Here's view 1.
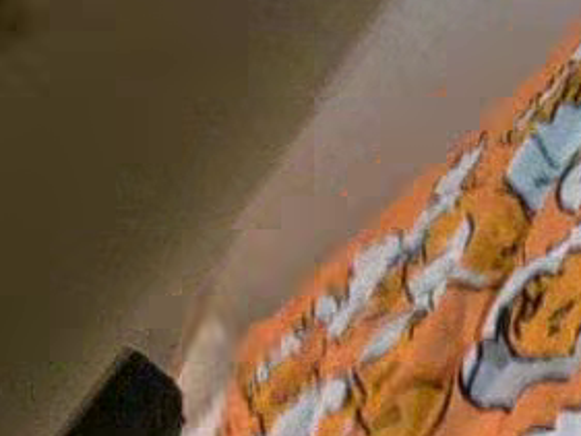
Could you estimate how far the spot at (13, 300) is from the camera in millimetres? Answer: 64 millimeters
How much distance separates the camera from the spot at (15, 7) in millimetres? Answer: 86 millimeters
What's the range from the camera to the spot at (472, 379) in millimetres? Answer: 620 millimeters
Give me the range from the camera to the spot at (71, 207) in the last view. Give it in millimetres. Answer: 65 millimeters
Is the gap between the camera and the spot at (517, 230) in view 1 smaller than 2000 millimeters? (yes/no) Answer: Yes
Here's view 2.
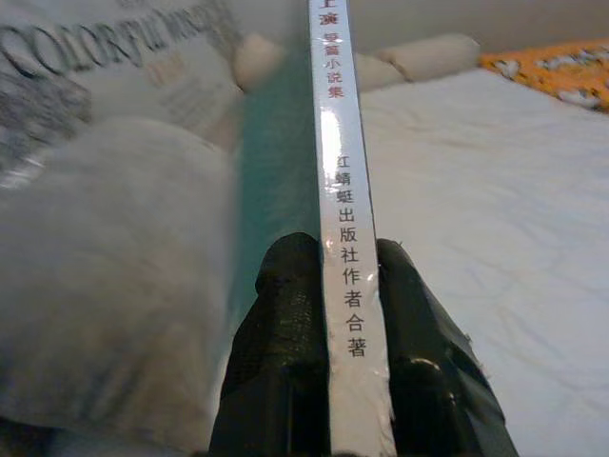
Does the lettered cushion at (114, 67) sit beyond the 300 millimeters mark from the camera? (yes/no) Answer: Yes
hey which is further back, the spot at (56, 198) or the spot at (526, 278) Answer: The spot at (526, 278)
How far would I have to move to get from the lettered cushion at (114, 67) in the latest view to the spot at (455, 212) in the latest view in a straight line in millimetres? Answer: 555 millimeters
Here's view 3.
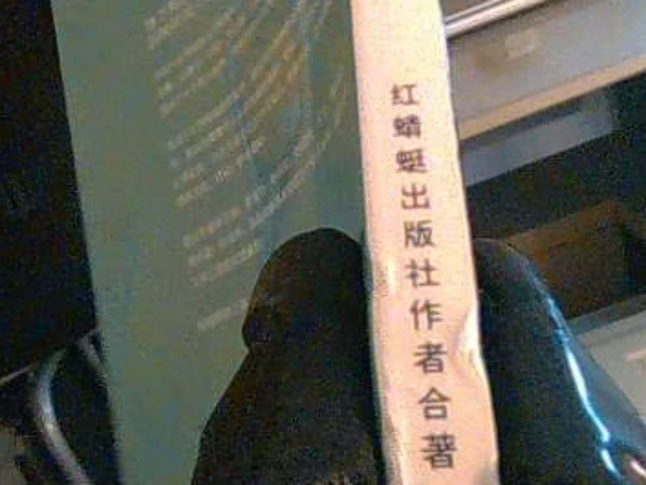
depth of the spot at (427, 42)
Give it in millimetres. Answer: 74 millimeters
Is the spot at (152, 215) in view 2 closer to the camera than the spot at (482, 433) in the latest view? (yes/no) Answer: No
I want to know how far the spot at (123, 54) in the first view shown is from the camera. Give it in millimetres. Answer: 65 millimeters
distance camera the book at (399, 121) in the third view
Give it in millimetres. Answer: 71 millimeters
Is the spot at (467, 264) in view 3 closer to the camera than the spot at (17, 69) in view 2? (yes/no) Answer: Yes
